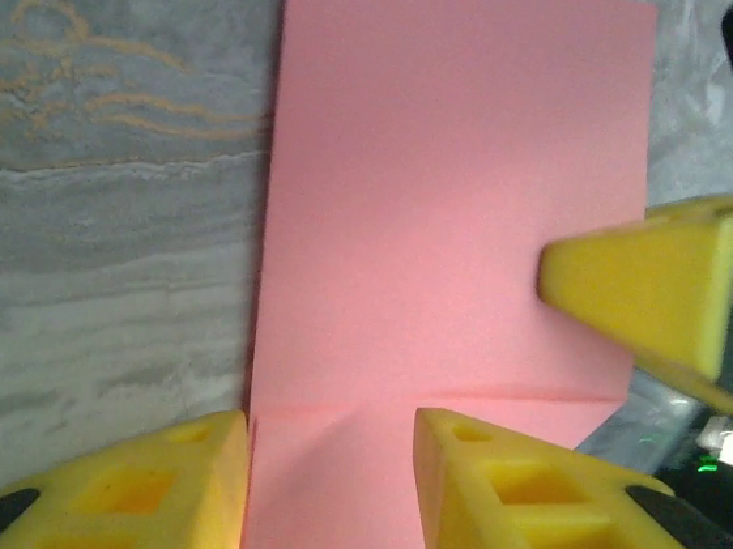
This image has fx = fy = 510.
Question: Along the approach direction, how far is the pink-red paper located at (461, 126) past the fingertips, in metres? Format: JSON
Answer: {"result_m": 0.052}

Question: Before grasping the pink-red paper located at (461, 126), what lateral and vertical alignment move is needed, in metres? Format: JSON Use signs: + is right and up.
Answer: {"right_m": 0.031, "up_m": 0.045}

